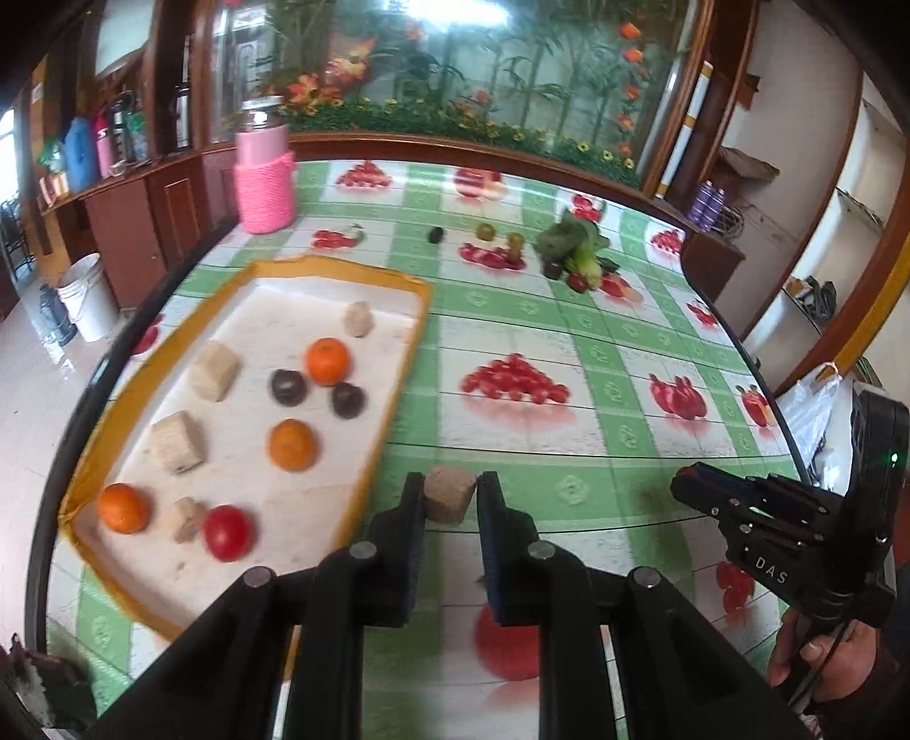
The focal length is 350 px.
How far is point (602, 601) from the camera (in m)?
0.06
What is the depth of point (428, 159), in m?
1.00
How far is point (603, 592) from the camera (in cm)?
6.3
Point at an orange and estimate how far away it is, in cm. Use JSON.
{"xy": [327, 358], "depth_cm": 23.3}
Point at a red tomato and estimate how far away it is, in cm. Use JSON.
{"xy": [228, 527], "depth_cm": 14.8}
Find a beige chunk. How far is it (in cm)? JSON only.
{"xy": [213, 371], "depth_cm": 20.8}
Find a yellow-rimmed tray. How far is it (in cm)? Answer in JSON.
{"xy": [279, 307], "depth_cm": 29.2}
